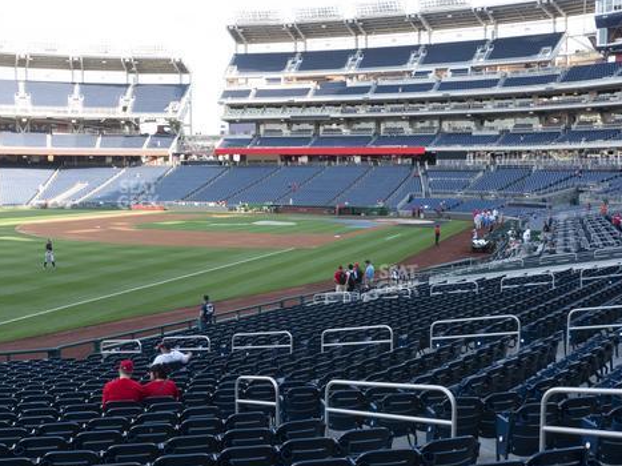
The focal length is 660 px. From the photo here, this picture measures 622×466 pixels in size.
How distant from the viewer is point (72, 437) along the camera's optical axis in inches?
275

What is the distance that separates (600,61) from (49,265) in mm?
64580

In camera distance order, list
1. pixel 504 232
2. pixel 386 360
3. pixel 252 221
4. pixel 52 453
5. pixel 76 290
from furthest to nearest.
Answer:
pixel 252 221
pixel 504 232
pixel 76 290
pixel 386 360
pixel 52 453

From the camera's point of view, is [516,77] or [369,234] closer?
[369,234]

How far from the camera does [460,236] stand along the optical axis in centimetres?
4705

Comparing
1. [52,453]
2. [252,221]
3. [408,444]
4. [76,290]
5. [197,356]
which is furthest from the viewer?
[252,221]

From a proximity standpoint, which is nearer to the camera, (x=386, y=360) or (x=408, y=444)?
(x=408, y=444)

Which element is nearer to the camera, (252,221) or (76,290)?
(76,290)

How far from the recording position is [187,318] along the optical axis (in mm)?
23045

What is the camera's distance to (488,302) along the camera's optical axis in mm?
17160

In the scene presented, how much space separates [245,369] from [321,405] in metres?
2.67

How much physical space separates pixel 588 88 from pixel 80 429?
233 feet

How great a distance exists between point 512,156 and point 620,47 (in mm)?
15027

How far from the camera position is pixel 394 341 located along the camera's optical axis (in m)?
13.8

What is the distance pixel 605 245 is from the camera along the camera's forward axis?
88.1ft

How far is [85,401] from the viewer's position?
9.64 metres

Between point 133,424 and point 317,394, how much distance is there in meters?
2.56

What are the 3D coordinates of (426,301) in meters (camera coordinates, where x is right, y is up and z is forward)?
(3.31, -1.97, 19.33)

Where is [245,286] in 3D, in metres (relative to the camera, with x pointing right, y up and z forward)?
(-2.90, -2.39, 29.27)

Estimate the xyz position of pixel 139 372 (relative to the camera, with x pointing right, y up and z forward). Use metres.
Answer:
(-3.33, -2.70, 12.74)

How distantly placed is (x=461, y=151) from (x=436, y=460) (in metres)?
75.3

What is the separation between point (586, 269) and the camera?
73.7 feet

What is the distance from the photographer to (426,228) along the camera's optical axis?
2098 inches
